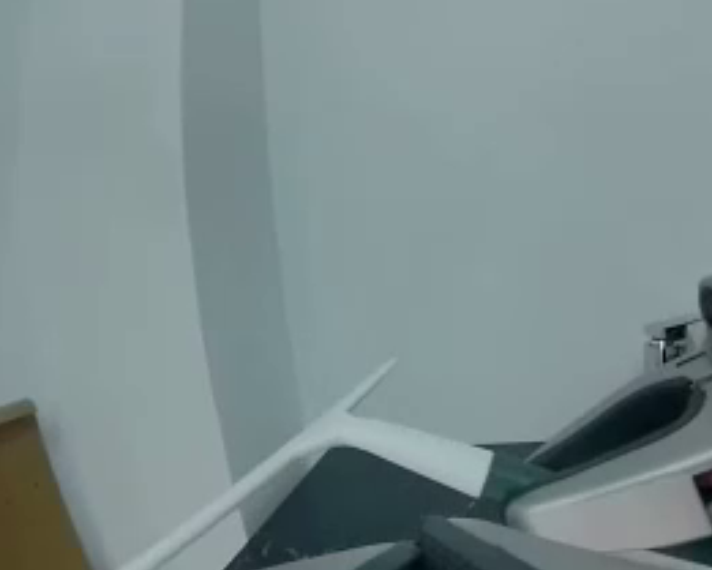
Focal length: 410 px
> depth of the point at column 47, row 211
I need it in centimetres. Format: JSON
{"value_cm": 51.5}
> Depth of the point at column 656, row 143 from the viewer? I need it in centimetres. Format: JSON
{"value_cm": 47.9}
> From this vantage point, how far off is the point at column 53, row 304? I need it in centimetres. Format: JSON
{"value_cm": 52.2}
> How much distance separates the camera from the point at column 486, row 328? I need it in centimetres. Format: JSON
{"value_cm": 56.5}
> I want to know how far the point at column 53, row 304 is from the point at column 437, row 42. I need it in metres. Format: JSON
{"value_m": 0.653}
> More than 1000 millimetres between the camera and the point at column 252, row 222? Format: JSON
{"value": false}
